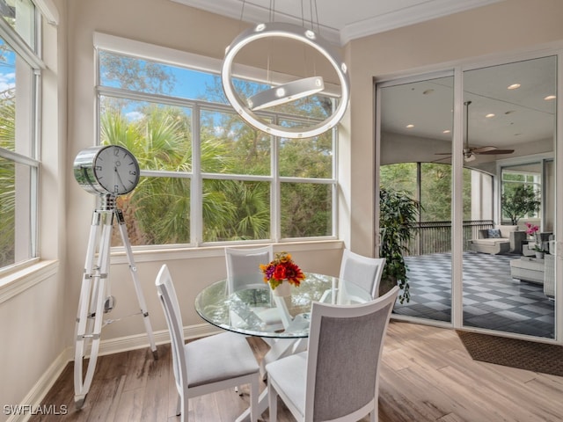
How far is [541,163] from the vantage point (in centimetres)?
279

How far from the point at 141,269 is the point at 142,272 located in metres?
0.04

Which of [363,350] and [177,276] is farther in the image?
[177,276]

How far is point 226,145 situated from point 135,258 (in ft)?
4.91

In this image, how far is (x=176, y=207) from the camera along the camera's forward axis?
111 inches

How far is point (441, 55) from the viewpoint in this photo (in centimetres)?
294

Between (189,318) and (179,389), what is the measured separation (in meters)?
1.40

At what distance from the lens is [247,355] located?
167 cm

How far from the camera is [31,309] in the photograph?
72.1 inches

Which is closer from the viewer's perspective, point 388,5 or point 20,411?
point 20,411

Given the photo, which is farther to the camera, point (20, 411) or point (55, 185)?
point (55, 185)

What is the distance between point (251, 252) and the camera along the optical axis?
8.66ft

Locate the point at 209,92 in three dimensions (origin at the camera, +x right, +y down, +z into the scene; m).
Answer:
(-0.78, -1.29, 2.97)

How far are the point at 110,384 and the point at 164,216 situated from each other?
146 centimetres

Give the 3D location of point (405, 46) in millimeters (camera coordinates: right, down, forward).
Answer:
(1407, -1864, 3074)

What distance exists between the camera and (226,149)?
3068 millimetres

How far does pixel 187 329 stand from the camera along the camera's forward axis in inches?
110

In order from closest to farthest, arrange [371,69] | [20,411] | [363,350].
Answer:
[363,350] → [20,411] → [371,69]

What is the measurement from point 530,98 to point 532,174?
782 mm

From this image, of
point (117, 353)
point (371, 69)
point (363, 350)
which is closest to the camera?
point (363, 350)

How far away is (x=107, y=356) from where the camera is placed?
8.07 ft

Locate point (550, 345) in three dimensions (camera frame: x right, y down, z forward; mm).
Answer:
(2632, 1323, 2664)

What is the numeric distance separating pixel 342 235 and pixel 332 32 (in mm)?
2522
